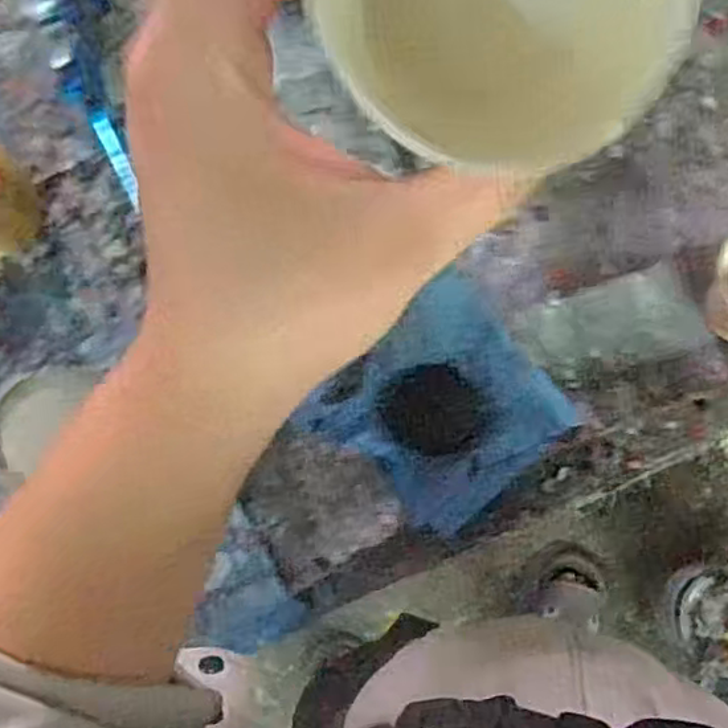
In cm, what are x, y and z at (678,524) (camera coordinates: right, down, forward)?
(59.4, 30.1, 140.6)

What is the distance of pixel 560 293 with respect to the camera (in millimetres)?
570

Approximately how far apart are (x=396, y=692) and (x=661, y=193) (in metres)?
0.400

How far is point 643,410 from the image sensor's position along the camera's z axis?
22.06 inches

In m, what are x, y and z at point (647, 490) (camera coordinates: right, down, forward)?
(0.539, 0.238, 1.429)

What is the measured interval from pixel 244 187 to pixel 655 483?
1.368 m

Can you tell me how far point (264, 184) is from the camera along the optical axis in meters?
0.217

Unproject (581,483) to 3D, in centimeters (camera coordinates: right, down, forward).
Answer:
(16.4, 8.9, 57.3)

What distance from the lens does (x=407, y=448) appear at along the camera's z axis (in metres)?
0.562

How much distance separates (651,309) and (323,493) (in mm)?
272

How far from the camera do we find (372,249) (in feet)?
0.754

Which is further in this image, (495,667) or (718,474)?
(718,474)

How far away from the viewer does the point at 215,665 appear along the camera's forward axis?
402 mm

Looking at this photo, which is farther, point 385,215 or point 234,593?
point 234,593

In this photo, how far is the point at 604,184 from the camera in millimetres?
596

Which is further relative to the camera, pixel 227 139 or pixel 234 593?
pixel 234 593

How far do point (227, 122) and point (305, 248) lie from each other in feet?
0.118

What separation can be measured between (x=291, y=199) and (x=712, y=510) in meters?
1.389

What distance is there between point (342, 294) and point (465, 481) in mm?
351

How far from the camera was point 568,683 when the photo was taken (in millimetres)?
408

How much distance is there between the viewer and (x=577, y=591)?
134.8 cm

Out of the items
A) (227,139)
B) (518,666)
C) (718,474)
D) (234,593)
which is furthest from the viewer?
(718,474)

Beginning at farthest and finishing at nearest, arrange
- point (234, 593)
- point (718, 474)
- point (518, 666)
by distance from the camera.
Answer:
1. point (718, 474)
2. point (234, 593)
3. point (518, 666)
